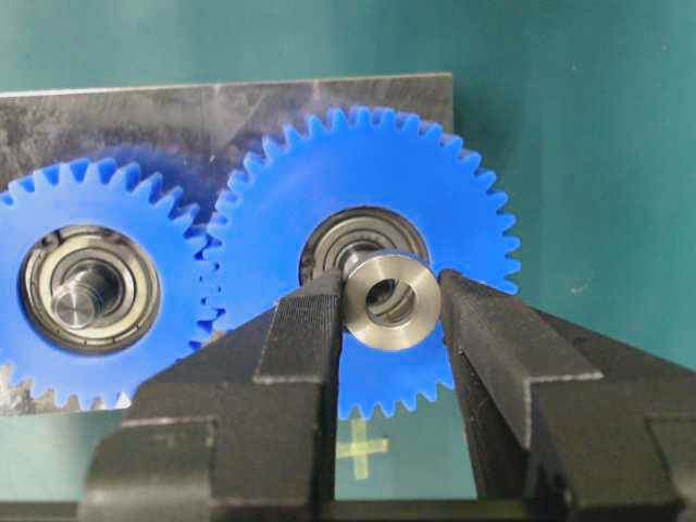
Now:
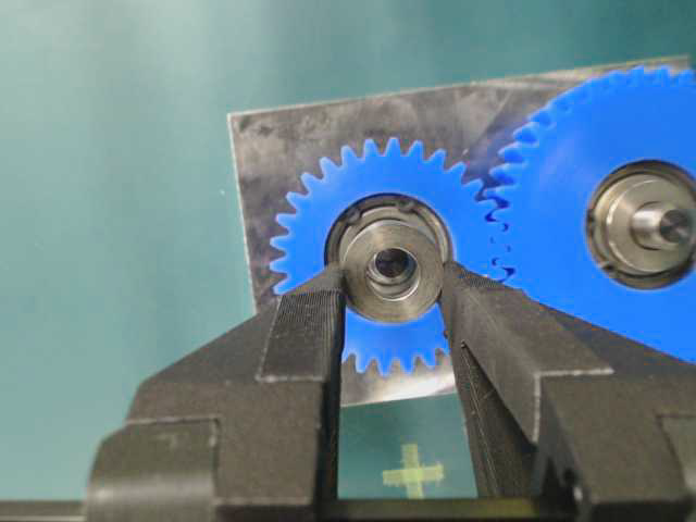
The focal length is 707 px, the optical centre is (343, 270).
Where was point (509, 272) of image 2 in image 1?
[219, 312]
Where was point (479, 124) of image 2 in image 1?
[227, 129]
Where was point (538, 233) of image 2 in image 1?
[251, 274]
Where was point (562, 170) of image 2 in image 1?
[278, 211]
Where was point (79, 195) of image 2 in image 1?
out of view
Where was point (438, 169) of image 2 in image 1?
[143, 203]
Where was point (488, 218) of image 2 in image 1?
[198, 256]
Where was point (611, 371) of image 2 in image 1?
on the gripper
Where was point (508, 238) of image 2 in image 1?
[219, 278]
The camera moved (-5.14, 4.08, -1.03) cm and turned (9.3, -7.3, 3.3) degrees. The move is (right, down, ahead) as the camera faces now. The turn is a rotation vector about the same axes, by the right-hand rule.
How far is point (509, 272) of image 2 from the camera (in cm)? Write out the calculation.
Same point in image 1: (219, 312)
Lens distortion: small
With the camera's turn undone = (219, 312) rotated by (-9.3, 7.3, -3.3) degrees = (315, 433)
Parallax in x = 315 - 509 = -194 px
Pixels from centre = 315 - 343 = -28 px
Depth = (focal length · move right - pixels from centre · move ahead) / parallax = (707 · (-5.14) - (-28) · (-1.03)) / (-194) = (-3633.98 - 28.84) / (-194) = -3662.82 / (-194) = 18.9 cm
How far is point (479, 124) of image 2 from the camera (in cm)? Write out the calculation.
Same point in image 1: (227, 129)
Lens distortion: small
With the camera's turn undone = (227, 129) rotated by (-9.3, 7.3, -3.3) degrees = (315, 251)
Parallax in x = 315 - 479 = -164 px
Pixels from centre = 315 - 343 = -28 px
Depth = (focal length · move right - pixels from centre · move ahead) / parallax = (707 · (-5.14) - (-28) · (-1.03)) / (-164) = (-3633.98 - 28.84) / (-164) = -3662.82 / (-164) = 22.3 cm
